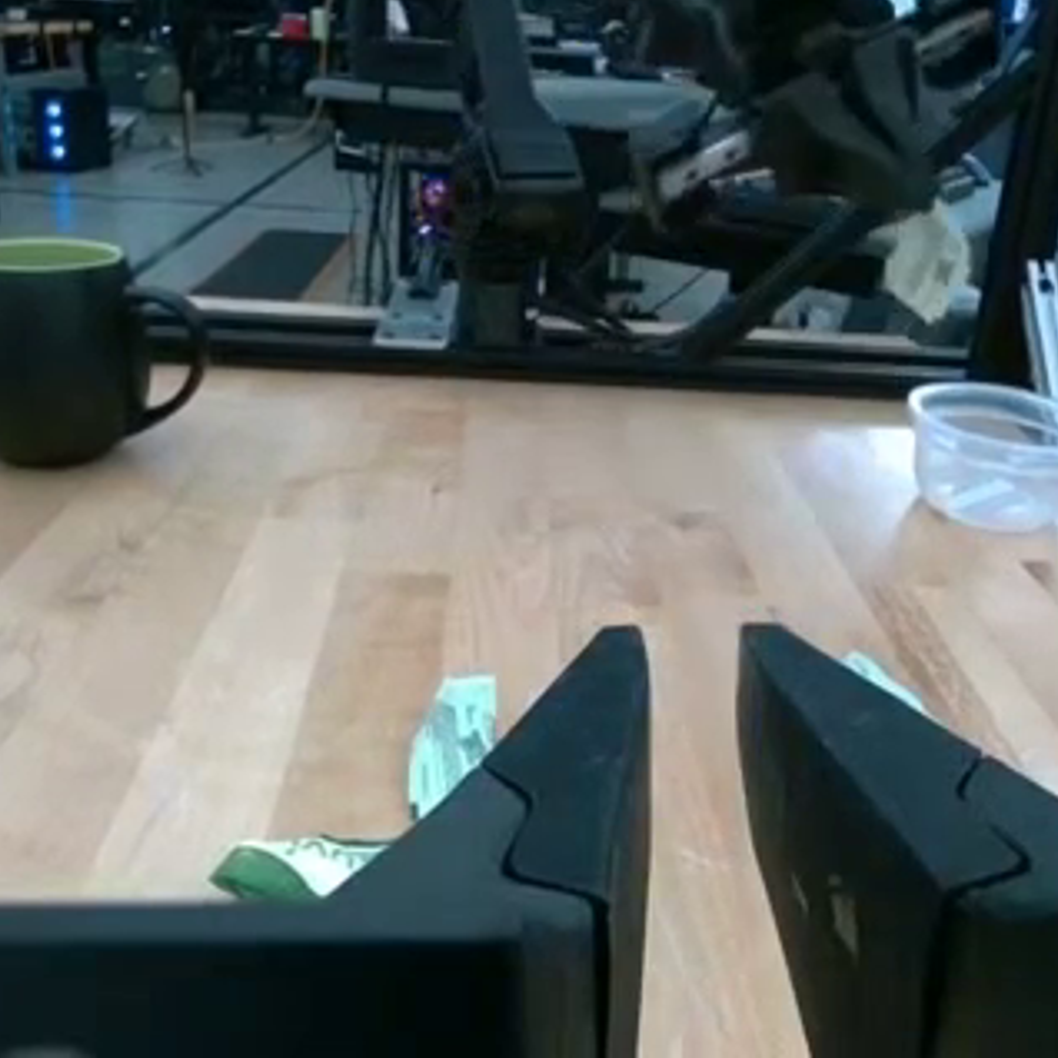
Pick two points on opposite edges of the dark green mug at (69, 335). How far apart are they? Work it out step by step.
Physical span ≈ 11.8 cm
Edges: (69, 241), (69, 464)
Apparent span = 464 - 241 = 223 px
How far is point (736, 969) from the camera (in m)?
0.29
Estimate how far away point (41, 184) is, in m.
4.24
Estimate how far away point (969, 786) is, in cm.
7.0
